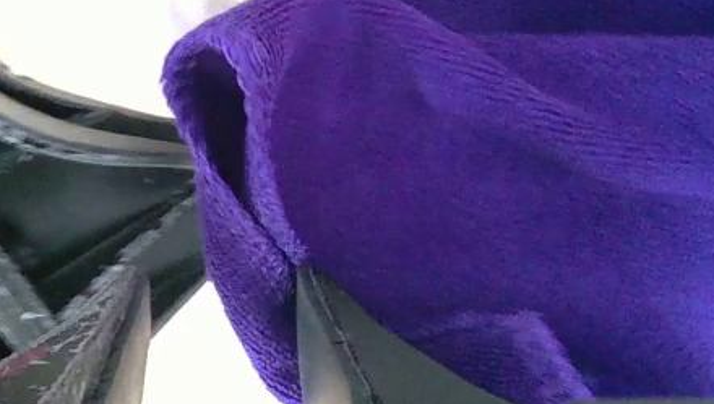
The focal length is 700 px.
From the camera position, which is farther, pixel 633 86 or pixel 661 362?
pixel 661 362

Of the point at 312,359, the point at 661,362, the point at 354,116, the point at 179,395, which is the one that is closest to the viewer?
the point at 312,359

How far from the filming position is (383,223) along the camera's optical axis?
0.151 metres

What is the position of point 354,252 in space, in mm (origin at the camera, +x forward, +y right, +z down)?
(147, -1, 10)

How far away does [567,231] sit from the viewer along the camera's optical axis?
0.520ft

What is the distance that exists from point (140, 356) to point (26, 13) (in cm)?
16.6

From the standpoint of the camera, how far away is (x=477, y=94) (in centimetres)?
14.6

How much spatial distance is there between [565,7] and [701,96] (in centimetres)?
3.1

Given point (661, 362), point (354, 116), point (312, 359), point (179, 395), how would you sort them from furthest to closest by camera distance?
point (179, 395)
point (661, 362)
point (354, 116)
point (312, 359)

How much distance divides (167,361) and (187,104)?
0.204 m

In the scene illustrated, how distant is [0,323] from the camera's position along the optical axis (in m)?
0.138

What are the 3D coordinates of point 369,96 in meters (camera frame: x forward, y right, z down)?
(0.144, 0.002, -0.021)

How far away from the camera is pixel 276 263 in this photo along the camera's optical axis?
135 mm

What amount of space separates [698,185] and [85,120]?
0.450 feet

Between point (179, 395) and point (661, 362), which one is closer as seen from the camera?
point (661, 362)

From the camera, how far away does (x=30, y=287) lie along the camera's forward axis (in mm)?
143

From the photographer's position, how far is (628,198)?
0.502 ft

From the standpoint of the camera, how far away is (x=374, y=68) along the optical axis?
0.142 m

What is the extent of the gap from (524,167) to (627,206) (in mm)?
22

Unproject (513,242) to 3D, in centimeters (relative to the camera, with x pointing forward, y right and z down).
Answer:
(15.9, 3.3, 0.9)

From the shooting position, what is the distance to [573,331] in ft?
0.545

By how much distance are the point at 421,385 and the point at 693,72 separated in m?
0.087
